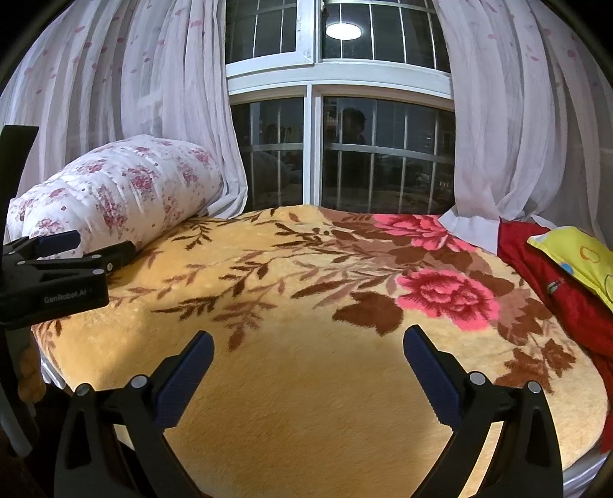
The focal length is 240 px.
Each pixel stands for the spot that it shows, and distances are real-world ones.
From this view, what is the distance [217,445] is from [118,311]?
0.888 feet

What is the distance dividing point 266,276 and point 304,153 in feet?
1.392

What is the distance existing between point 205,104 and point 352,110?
47.6 centimetres

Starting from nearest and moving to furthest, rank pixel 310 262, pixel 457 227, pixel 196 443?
pixel 196 443 → pixel 310 262 → pixel 457 227

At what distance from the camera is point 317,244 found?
20.78 inches

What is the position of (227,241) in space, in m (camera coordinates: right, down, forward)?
(-0.197, -0.058, 0.543)

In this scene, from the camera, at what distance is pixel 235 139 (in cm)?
61.6

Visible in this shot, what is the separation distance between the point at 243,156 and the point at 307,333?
75.3cm

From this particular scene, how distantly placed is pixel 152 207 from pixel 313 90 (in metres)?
0.511

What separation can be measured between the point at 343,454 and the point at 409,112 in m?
0.852

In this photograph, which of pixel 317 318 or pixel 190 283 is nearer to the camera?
pixel 317 318

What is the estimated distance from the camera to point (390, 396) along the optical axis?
18.4 centimetres

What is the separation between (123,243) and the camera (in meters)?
0.136

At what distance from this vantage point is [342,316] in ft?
1.064

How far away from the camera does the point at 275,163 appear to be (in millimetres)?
788

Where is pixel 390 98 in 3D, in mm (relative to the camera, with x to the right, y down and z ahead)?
(229, -471, 509)

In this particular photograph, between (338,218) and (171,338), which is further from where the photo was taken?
(338,218)

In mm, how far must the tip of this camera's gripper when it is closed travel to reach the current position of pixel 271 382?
105

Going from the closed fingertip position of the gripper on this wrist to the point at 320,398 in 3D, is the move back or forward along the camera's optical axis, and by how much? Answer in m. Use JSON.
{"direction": "forward", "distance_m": 0.054}

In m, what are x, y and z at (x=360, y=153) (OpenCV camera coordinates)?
(0.172, -0.377, 0.709)

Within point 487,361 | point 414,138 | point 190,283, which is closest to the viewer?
point 487,361

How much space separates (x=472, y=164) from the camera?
1.426 feet

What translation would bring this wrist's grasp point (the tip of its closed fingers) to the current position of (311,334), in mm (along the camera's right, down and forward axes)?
(2, 50, 161)

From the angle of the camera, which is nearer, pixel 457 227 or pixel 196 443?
pixel 196 443

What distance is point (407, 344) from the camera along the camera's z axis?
0.106 m

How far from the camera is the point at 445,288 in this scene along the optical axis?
0.367 meters

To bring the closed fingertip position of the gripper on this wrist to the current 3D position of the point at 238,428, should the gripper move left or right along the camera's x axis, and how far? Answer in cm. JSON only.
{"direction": "left", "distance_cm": 5.7}
